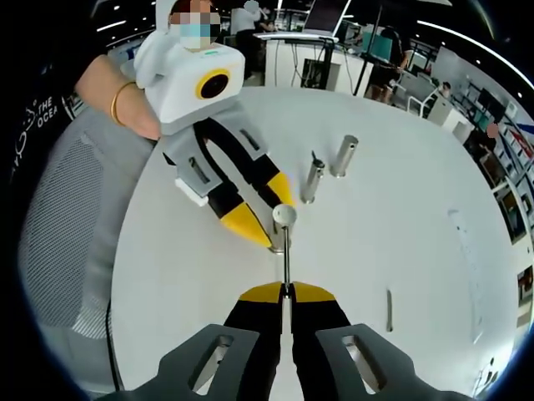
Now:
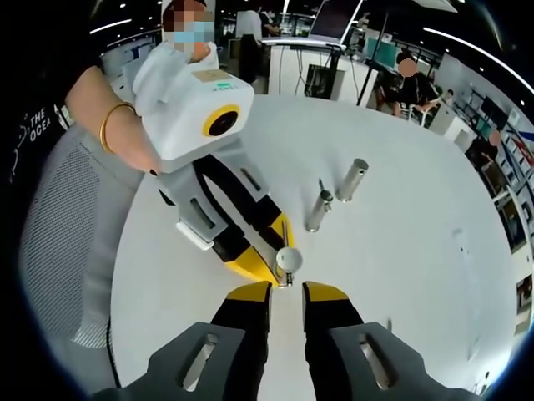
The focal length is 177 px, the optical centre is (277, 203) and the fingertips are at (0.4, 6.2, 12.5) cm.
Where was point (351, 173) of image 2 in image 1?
[343, 149]
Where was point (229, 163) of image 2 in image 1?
[228, 125]
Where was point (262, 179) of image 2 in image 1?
[261, 140]
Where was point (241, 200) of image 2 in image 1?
[239, 159]
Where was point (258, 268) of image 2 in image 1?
[251, 225]
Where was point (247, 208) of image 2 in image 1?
[245, 167]
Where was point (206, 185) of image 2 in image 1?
[205, 146]
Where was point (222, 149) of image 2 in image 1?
[221, 112]
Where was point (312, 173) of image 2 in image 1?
[307, 151]
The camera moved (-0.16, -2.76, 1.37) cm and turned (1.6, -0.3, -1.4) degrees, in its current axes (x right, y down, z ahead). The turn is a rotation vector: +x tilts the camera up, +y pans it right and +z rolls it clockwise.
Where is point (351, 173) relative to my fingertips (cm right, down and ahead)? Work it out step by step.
In image 1: (343, 149)
Lens distortion: too large to triangulate
Estimated depth ~ 20.1 cm
Right of the camera ~ 9.1 cm
Down from the camera ~ -3.7 cm
Offset = (right, down, depth) - fingertips = (9.1, -3.7, 20.1) - (0.4, 6.2, 12.5) = (8.7, -9.9, 7.6) cm
Is that point where the fingertips would close? no
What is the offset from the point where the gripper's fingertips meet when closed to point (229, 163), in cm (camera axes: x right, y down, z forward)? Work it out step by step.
In image 1: (228, 125)
Lens distortion: too large to triangulate
Estimated depth ~ 14.7 cm
Right of the camera ~ -4.2 cm
Down from the camera ~ -3.5 cm
Offset = (right, down, depth) - fingertips = (-4.2, -3.5, 14.7) - (0.4, 6.2, 12.5) = (-4.6, -9.7, 2.2) cm
Is that point where the fingertips would close? no
